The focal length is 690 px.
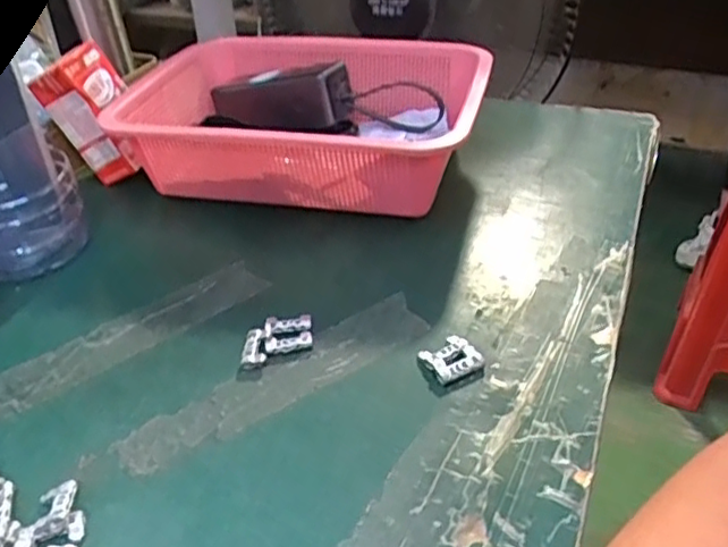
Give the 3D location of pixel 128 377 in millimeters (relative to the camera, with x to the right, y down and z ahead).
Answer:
(-146, 64, 425)

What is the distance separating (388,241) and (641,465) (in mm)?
931

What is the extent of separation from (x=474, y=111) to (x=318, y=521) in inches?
11.83

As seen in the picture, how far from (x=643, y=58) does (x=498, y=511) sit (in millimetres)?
1872

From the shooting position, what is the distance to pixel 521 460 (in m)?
0.360

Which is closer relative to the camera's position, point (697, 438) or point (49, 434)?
point (49, 434)

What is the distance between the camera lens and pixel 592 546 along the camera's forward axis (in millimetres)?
1162

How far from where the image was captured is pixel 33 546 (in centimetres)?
32.2

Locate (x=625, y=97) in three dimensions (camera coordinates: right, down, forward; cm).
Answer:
(84.2, -56.8, 221.1)

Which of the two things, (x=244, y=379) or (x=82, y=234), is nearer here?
(x=244, y=379)

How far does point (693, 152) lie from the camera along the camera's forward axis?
2.253 metres

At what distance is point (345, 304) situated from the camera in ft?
1.540

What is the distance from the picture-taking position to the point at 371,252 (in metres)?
0.520

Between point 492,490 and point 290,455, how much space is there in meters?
0.108

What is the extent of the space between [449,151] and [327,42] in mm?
223

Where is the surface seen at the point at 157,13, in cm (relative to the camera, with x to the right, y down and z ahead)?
(-56.8, -71.5, 188.4)

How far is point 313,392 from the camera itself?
1.328 feet

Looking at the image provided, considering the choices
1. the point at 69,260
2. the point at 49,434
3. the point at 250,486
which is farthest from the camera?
the point at 69,260

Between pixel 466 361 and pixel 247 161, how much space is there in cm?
23.8

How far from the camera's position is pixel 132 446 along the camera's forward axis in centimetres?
38.0

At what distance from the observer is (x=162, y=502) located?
35.2 centimetres

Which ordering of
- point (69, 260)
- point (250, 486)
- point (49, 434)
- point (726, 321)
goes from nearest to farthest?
point (250, 486), point (49, 434), point (69, 260), point (726, 321)

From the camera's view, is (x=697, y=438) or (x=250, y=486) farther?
(x=697, y=438)
